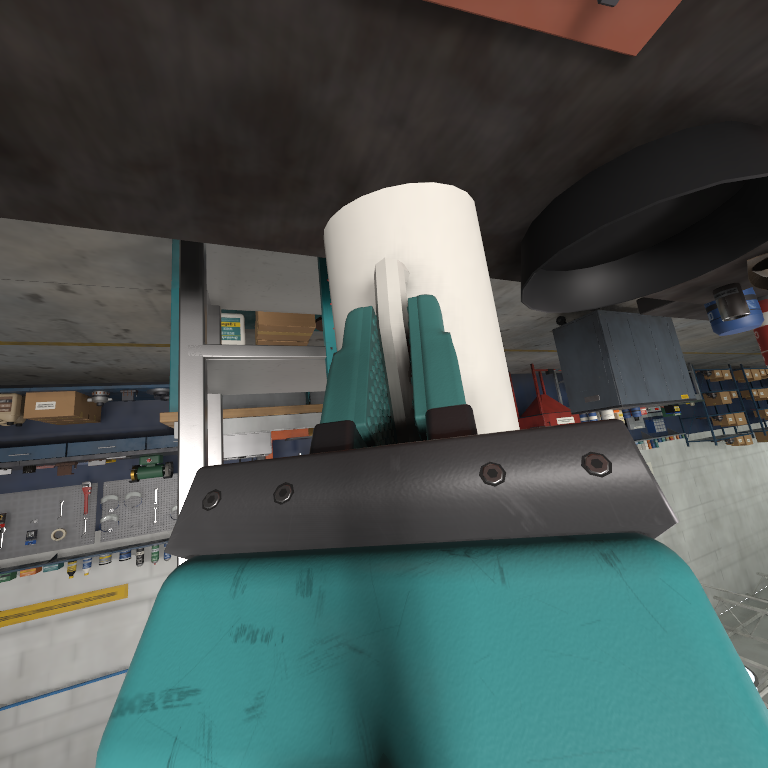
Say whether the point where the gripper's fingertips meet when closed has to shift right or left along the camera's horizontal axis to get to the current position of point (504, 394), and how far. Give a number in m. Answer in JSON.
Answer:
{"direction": "right", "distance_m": 0.058}

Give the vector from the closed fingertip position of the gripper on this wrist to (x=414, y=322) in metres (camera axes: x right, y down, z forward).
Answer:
(0.003, -0.002, -0.025)

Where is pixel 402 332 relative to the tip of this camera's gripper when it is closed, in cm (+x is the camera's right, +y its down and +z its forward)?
(0.0, 0.1, -1.9)

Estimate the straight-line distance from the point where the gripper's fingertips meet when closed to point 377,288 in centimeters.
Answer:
2.2

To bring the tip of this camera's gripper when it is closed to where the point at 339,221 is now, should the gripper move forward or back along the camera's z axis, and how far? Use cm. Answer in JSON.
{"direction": "forward", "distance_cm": 4.5}

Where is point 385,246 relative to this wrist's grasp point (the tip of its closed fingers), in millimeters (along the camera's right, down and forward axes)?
(-6, -51, 31)

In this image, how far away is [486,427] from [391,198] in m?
0.12

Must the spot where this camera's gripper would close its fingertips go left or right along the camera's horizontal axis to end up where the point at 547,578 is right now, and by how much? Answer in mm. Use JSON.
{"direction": "right", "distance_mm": 18}

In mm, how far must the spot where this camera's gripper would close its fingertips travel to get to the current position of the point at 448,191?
93

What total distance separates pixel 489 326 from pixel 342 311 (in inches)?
3.18

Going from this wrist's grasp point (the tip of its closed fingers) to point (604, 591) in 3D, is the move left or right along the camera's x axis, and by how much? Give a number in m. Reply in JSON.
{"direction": "right", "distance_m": 0.024}

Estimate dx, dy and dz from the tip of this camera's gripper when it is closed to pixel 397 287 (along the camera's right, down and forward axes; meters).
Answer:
(-0.002, -0.017, -0.013)

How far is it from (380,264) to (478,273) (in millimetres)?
73

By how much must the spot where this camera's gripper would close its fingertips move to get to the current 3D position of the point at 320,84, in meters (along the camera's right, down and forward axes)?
(-0.039, -0.135, 0.034)

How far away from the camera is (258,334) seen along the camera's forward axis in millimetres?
1796

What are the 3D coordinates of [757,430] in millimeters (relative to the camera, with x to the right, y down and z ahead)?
(9854, 1227, 8474)

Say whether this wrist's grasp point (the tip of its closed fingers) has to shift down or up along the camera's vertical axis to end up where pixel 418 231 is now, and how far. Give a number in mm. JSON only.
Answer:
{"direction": "up", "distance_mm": 57}

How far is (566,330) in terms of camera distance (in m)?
3.14

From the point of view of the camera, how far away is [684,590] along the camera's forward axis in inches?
1.72

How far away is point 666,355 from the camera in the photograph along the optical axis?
10.213 ft
